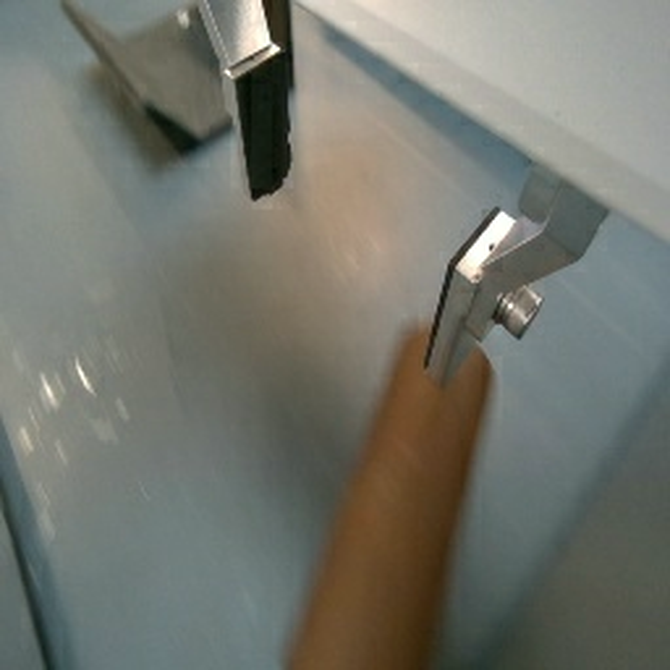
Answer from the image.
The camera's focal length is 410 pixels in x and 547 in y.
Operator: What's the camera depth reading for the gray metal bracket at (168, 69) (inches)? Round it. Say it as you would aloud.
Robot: eleven inches
